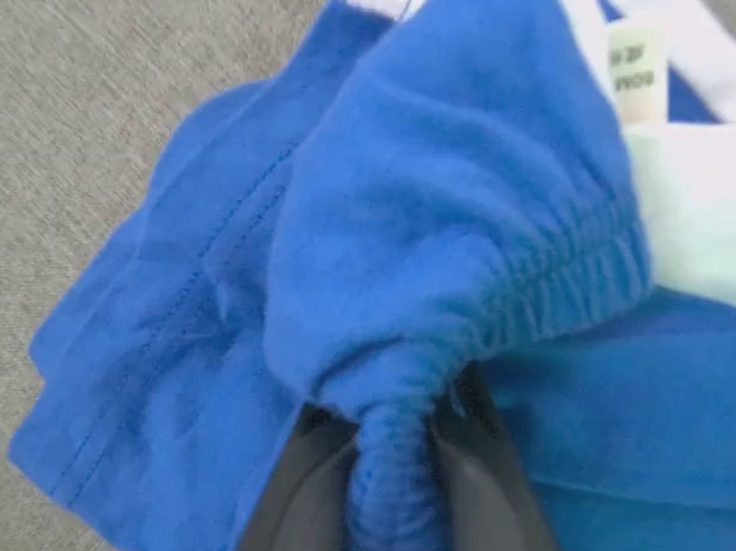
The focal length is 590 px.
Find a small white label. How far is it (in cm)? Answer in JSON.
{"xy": [636, 48], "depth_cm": 12.4}
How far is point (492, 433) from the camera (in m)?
0.080
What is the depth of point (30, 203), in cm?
15.8
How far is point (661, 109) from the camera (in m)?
0.125
